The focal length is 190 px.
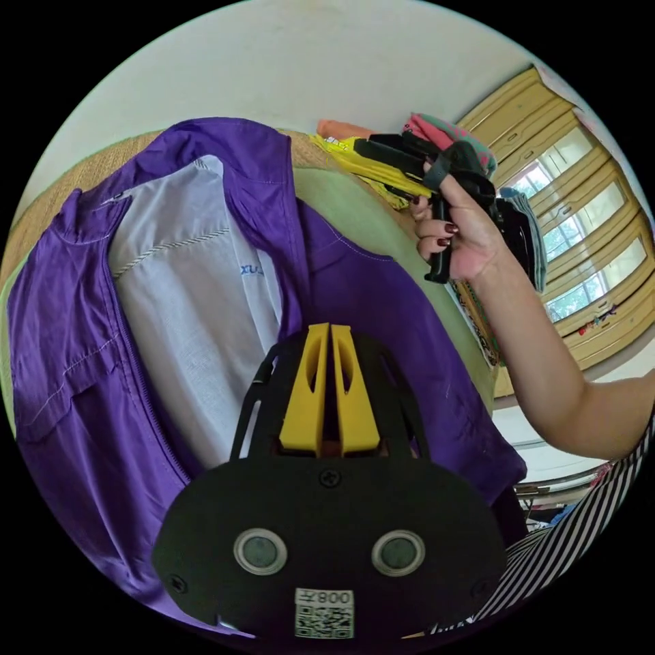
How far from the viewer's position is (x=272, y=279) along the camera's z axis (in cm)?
17.5

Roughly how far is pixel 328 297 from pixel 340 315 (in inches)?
0.90

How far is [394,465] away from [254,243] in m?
0.215

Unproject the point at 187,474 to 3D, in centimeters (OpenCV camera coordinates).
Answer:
(-10.2, 9.8, 8.9)

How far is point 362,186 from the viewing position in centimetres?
40.6

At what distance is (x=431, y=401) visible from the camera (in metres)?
0.212

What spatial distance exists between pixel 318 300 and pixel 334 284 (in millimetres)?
33

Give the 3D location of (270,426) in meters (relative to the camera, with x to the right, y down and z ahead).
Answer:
(-0.023, 0.035, 0.066)

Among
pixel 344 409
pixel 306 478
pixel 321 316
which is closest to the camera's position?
pixel 306 478

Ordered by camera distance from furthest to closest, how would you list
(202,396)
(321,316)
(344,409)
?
(321,316)
(202,396)
(344,409)

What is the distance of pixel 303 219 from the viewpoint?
0.232 metres

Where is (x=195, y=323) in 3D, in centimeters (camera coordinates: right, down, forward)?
(-11.1, -1.0, 13.3)

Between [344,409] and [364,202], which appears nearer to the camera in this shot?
[344,409]

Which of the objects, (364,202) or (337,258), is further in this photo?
(364,202)

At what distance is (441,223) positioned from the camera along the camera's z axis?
0.542ft

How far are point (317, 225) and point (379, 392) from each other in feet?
0.788

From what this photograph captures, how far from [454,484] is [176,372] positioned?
0.174m

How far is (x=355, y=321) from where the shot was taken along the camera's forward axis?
0.676 feet

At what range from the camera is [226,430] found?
119mm

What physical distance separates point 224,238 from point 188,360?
131 millimetres

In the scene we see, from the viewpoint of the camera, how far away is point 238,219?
0.184 m

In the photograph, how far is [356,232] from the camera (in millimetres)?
301

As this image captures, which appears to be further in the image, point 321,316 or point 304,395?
point 321,316
